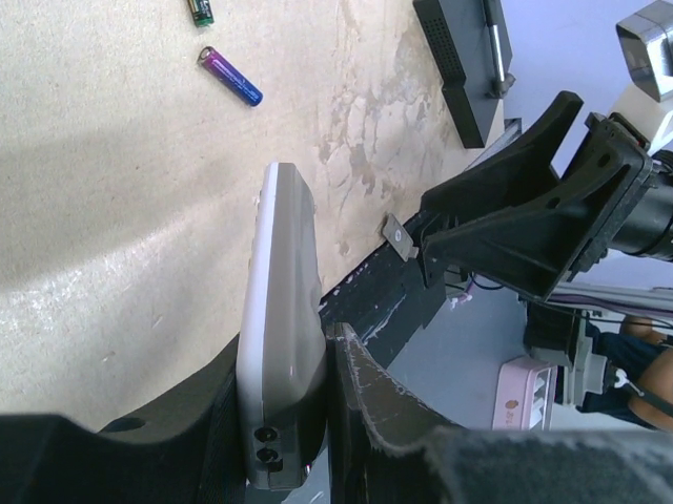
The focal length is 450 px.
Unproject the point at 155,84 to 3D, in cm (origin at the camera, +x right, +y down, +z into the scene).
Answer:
(-9.1, -8.4, 22.3)

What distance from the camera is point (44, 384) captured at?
193mm

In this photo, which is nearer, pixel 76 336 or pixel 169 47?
pixel 76 336

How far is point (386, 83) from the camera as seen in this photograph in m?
0.404

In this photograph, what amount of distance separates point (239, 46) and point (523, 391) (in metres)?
0.711

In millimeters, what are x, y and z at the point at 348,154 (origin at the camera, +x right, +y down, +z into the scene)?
(9, -79, 367)

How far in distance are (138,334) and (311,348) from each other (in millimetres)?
152

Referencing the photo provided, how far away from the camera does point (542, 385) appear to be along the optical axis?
80.4 centimetres

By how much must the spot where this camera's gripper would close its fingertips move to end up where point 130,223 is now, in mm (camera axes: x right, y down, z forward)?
(-89, -40, 72)

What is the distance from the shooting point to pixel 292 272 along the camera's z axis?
13.0cm

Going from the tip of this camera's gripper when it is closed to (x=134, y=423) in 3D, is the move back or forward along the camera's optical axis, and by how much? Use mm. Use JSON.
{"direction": "back", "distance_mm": 75}

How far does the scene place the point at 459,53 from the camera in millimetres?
465

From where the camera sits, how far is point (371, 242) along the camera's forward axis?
410 mm

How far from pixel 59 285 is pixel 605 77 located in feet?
2.361

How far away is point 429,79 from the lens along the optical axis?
18.67 inches

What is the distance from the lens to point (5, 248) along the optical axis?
0.177 metres

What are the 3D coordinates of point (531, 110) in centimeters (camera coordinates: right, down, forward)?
(30.6, -22.2, 71.8)

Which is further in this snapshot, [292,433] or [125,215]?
[125,215]

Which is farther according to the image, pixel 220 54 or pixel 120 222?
pixel 220 54

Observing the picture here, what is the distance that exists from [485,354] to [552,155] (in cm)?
45.8

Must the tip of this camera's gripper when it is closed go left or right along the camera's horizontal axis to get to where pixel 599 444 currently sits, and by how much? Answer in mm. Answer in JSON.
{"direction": "right", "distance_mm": 32}

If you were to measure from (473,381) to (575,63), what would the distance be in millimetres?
484

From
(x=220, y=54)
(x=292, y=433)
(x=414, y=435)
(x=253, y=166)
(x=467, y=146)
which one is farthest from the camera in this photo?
(x=467, y=146)

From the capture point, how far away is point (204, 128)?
250mm

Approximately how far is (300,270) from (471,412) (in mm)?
631

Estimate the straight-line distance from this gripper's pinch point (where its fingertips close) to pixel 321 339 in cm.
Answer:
2.8

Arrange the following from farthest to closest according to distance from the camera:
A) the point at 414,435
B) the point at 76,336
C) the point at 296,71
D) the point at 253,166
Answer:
the point at 296,71 > the point at 253,166 > the point at 76,336 > the point at 414,435
